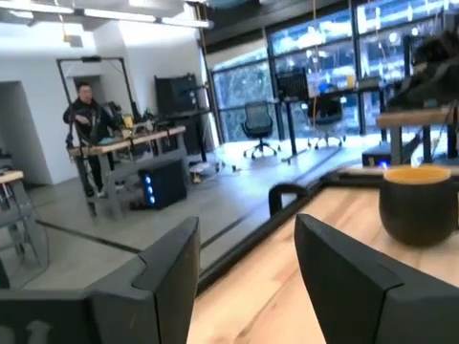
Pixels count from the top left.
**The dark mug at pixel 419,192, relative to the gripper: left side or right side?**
Right

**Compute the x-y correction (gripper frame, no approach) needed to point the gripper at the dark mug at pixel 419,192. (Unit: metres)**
Right by 0.270 m, down by 0.114 m

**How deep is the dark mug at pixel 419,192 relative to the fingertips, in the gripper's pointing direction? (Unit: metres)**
0.298 m

